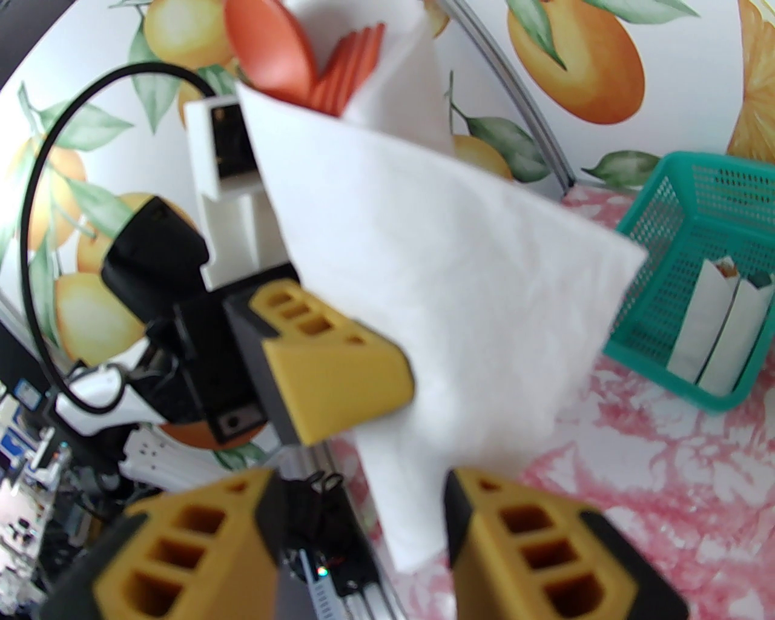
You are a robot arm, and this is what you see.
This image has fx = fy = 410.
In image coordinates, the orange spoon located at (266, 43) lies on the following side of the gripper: left.
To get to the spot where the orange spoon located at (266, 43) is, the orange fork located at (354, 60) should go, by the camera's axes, 0.025 m to the left, 0.012 m up and 0.005 m forward.
